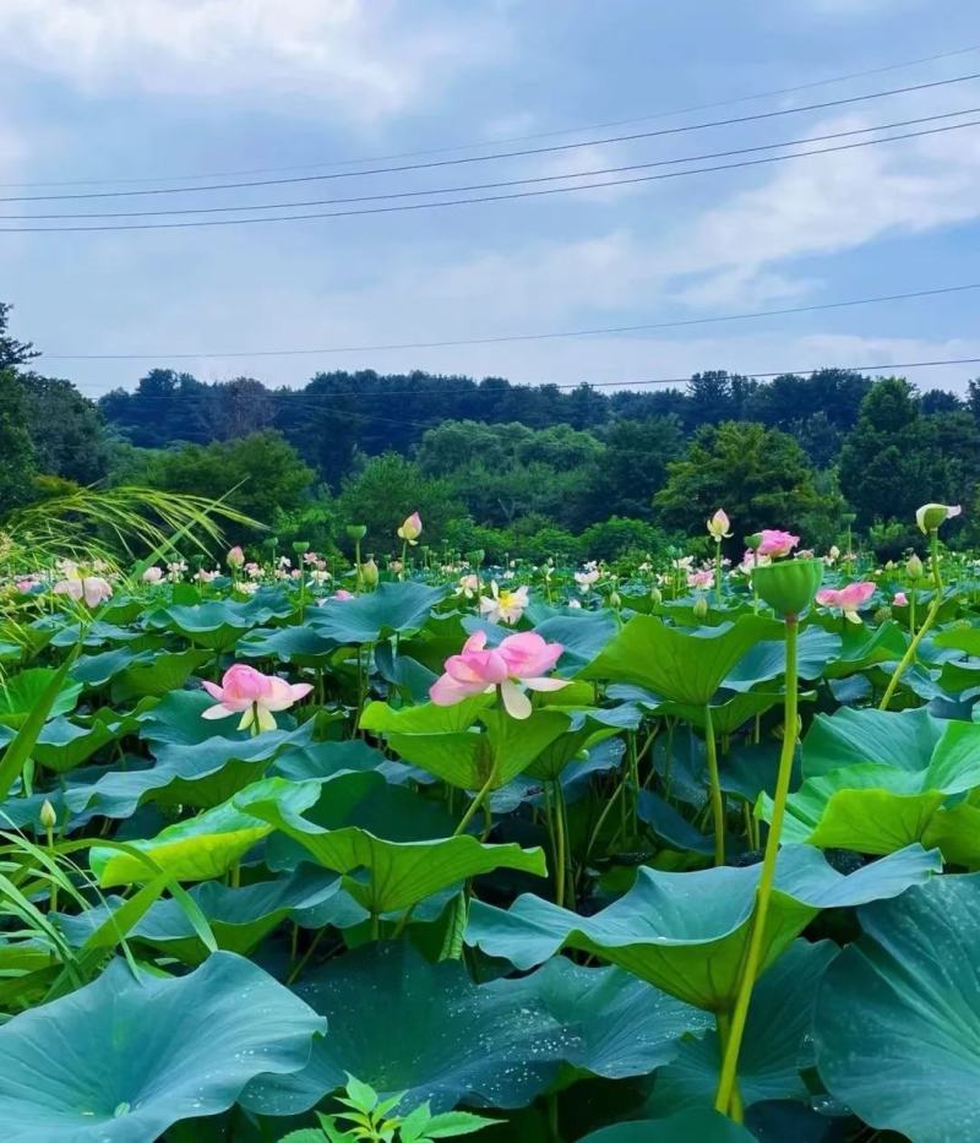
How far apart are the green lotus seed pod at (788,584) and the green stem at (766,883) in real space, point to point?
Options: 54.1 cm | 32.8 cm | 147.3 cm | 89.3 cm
32.8 cm
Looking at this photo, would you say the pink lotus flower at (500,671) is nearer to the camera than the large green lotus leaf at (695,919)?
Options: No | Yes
No
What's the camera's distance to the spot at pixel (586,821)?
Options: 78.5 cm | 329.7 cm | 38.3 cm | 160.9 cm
329.7 cm
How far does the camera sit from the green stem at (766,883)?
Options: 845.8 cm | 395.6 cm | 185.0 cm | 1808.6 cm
185.0 cm
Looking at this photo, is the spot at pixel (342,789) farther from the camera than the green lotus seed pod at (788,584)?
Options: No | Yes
Yes
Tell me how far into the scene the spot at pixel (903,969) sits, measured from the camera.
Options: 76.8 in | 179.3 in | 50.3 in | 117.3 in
76.8 in
